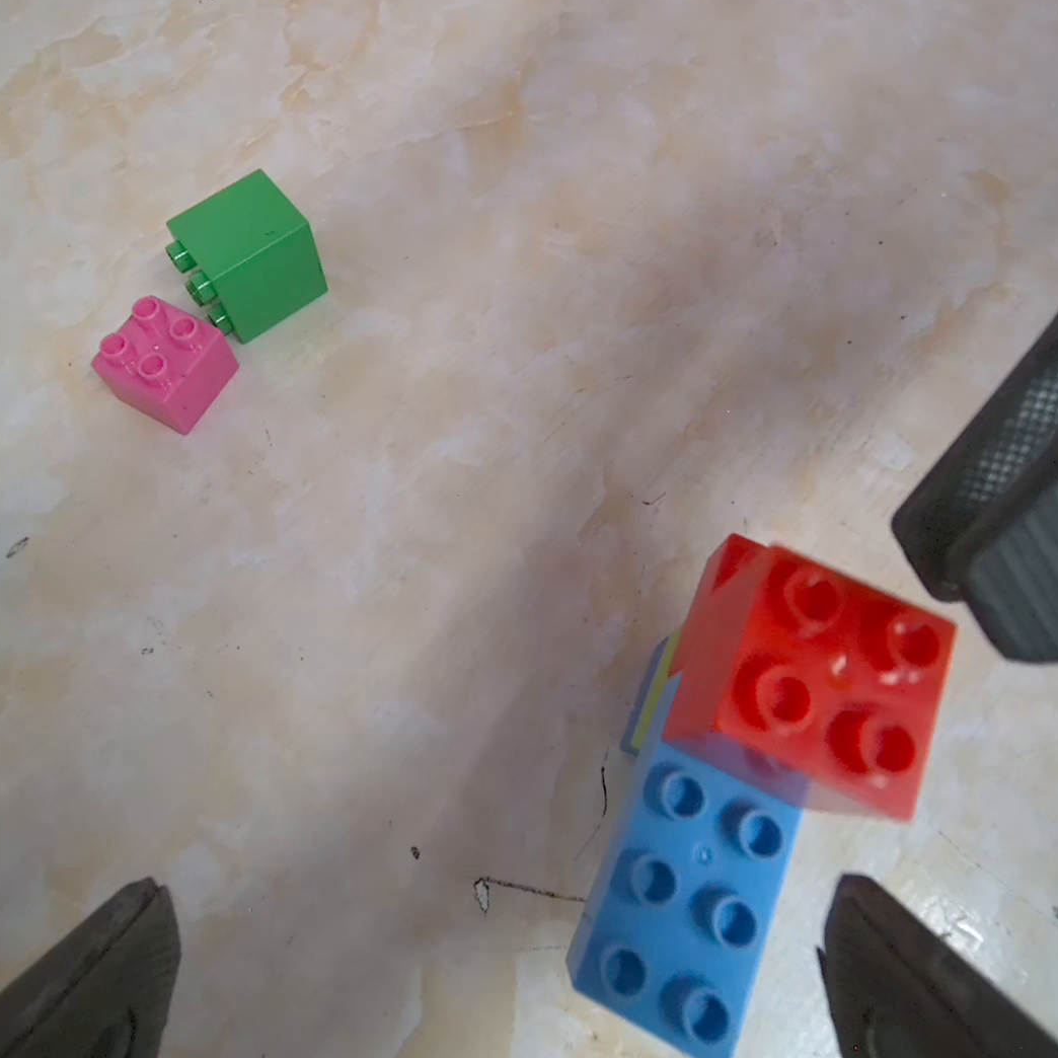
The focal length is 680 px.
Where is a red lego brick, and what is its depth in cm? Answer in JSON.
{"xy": [814, 662], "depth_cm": 11.5}
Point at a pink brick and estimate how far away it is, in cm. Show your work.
Pixel: (165, 363)
Endpoints: (132, 405), (197, 318)
Apparent size = √((197 - 132)² + (405 - 318)²) = 109 px
Real size ≈ 3.5 cm
Depth = focal length × real size / apparent size = 680 × 3.5 / 109 = 21.8 cm
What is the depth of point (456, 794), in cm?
19.5
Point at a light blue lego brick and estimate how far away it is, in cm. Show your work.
Pixel: (665, 954)
Endpoints: (611, 842), (776, 902)
Apparent size = √((776 - 611)² + (902 - 842)²) = 176 px
Real size ≈ 3.2 cm
Depth = focal length × real size / apparent size = 680 × 3.2 / 176 = 12.4 cm
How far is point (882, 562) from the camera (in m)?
0.222
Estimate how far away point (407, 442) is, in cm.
23.7
